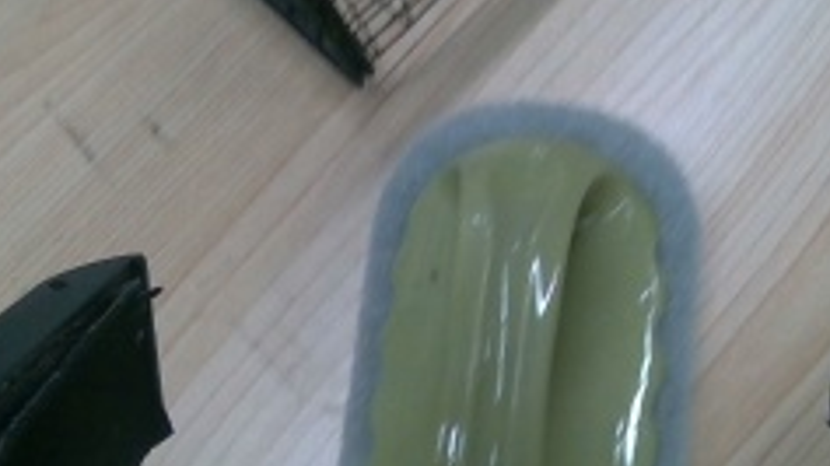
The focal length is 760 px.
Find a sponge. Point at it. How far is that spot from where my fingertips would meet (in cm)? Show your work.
Where the fingertips would meet: at (478, 292), depth ≈ 11.4 cm
Sponge: at (513, 439), depth ≈ 15.1 cm
Ahead = object depth - fingertip depth = 15.1 - 11.4 = 3.7 cm
Right of the fingertips ≈ 1.0 cm
Down from the fingertips ≈ 3.2 cm
Straight-line distance = √(ahead² + right² + down²) = √(3.7² + 1.0² + 3.2²) = 5.0 cm
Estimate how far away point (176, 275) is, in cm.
22.4
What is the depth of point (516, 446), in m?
0.150
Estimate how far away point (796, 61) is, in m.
0.198
